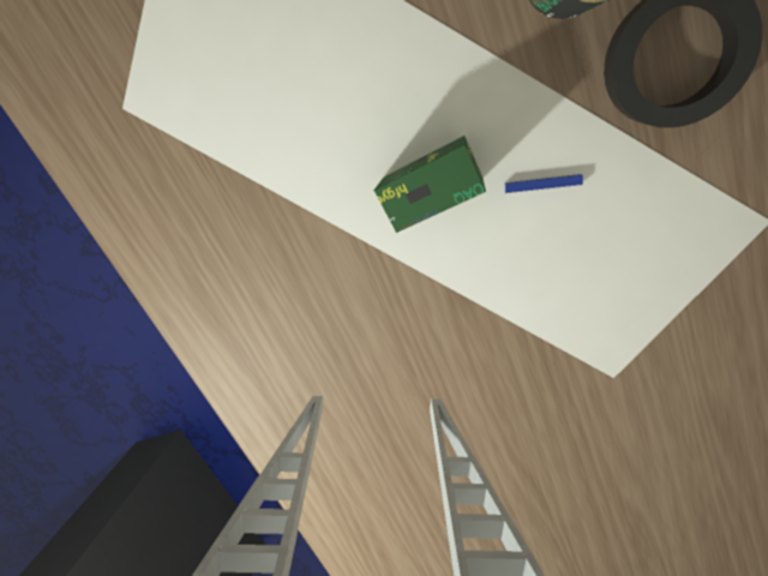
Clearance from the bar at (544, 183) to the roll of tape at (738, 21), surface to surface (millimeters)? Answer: 60 mm
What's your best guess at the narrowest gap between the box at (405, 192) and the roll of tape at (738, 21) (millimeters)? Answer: 127 mm
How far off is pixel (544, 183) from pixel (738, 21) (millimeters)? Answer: 181 mm
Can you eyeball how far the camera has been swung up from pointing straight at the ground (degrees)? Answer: 27 deg
